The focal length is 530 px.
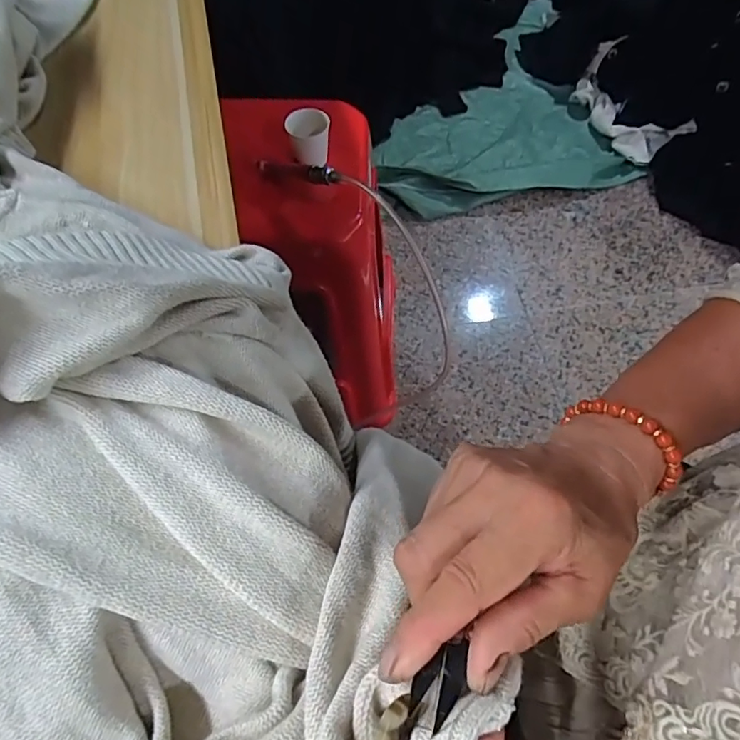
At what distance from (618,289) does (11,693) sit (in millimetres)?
1345

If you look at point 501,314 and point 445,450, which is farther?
point 501,314

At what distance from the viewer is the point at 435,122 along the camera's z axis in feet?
5.073

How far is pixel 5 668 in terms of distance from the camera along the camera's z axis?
0.766ft

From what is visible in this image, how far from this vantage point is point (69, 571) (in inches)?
9.47

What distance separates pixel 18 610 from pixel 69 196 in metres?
0.294

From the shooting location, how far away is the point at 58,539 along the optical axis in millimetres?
248

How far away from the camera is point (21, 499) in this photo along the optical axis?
25.4 cm

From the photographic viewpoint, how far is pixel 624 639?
1.048 feet

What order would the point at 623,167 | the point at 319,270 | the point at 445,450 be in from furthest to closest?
the point at 623,167 → the point at 445,450 → the point at 319,270

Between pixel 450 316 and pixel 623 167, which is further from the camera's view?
pixel 623 167

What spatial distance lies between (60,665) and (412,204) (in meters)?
1.278

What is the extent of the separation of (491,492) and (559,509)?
2.7 centimetres

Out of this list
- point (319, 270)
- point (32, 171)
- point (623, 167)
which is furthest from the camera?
point (623, 167)

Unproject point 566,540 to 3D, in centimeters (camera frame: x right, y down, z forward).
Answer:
(7.6, 6.6, 20.6)

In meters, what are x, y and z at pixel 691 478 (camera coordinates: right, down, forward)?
(0.211, 0.071, 0.350)

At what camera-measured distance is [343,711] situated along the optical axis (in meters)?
0.230

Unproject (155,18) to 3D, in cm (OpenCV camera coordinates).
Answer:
(-22.5, -36.9, 55.8)

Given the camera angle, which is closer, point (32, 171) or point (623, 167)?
point (32, 171)

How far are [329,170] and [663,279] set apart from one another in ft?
3.317

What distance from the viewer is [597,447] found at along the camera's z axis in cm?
26.4

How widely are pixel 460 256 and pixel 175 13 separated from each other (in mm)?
889

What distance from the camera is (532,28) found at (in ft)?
5.753
